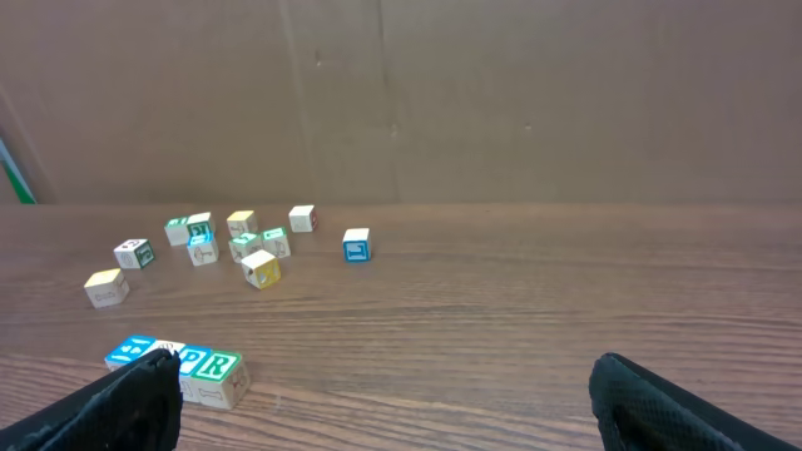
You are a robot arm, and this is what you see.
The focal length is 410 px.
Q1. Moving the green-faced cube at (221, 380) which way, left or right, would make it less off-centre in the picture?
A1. right

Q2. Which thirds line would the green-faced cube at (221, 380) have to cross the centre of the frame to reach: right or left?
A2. right

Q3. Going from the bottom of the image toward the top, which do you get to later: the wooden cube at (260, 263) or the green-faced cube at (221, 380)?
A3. the wooden cube

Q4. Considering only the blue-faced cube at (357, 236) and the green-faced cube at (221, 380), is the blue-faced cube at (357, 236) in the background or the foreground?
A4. the background

